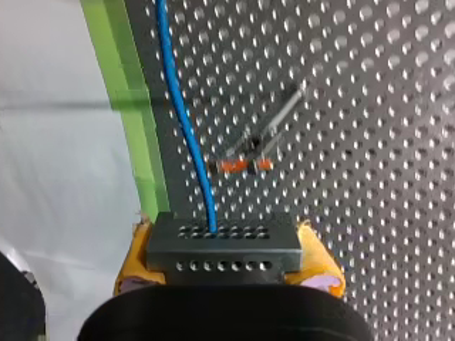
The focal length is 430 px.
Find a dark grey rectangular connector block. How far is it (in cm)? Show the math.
Pixel: (245, 255)
Opposite edges: (148, 248), (300, 248)
Span in pixels = 300 - 148 = 152 px
Real span ≈ 3.9 cm
Distance from the camera = focal length × real span / span in pixels = 430 × 3.9 / 152 = 11.0 cm
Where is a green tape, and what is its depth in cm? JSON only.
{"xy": [111, 33], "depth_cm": 42.5}
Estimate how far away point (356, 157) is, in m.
0.387
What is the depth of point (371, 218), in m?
0.408
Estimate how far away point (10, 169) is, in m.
0.589
